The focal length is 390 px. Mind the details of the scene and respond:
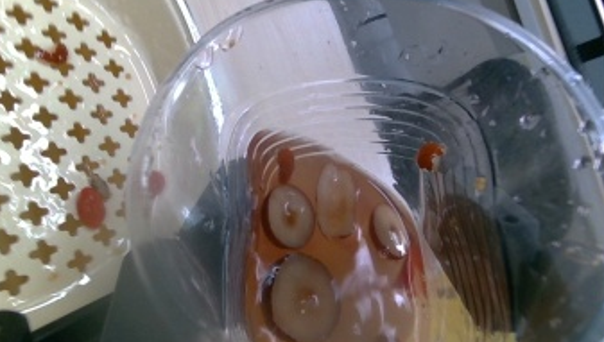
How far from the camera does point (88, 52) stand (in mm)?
152

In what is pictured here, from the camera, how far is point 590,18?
56.72 inches

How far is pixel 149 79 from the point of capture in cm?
16.6

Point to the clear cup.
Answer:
(380, 197)

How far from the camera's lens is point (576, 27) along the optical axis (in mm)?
1474

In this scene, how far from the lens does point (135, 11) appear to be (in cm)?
15.7

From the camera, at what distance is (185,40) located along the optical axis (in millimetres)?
160

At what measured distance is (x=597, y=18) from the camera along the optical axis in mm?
1429

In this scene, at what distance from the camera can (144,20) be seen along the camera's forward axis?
15.9 cm
